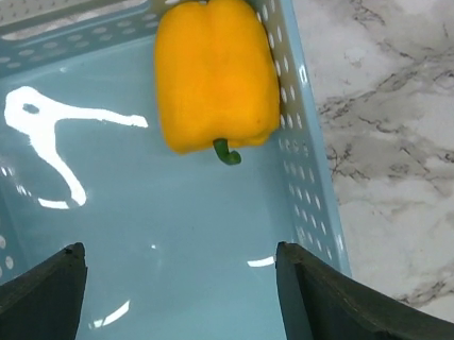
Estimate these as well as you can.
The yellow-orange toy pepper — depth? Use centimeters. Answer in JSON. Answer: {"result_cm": 21.2}
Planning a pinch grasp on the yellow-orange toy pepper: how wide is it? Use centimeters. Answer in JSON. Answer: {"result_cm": 6.3}
